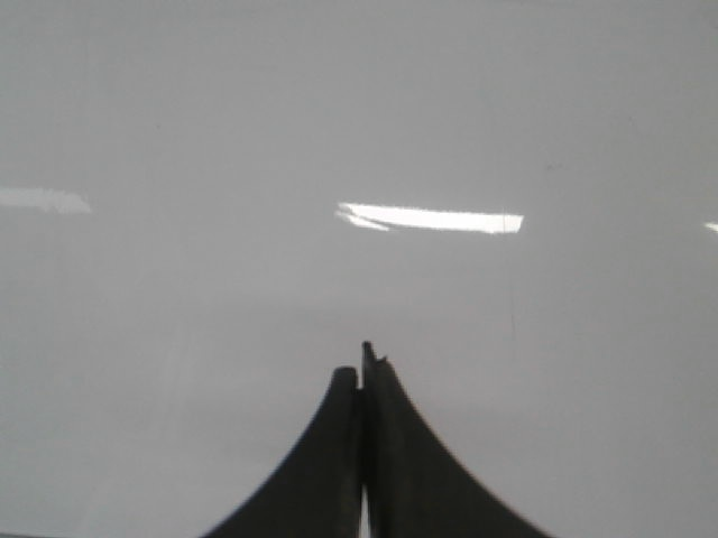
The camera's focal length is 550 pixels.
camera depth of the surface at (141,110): 0.337 m.
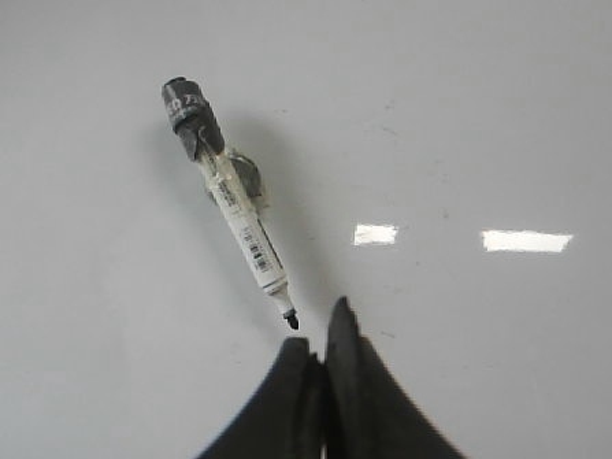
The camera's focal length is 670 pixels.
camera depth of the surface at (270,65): 0.367 m.
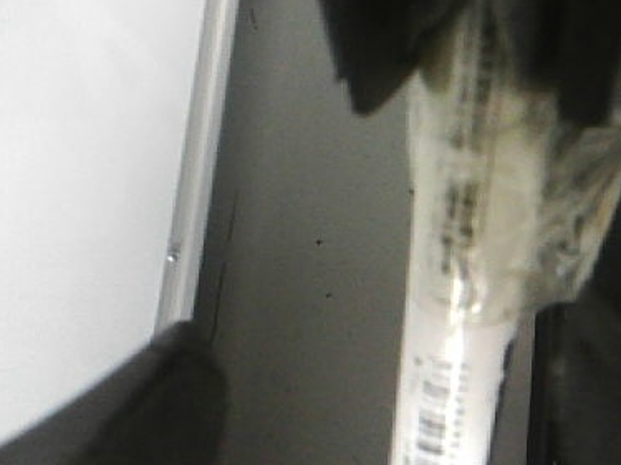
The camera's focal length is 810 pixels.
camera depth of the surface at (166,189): 0.366 m.
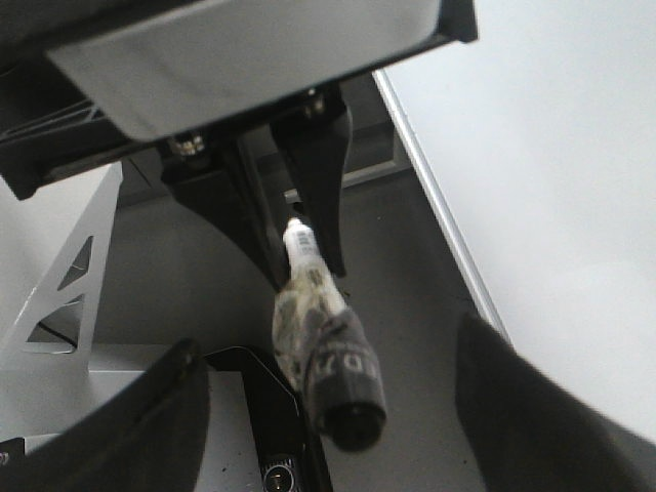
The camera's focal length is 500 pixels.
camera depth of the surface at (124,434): 0.075 m.
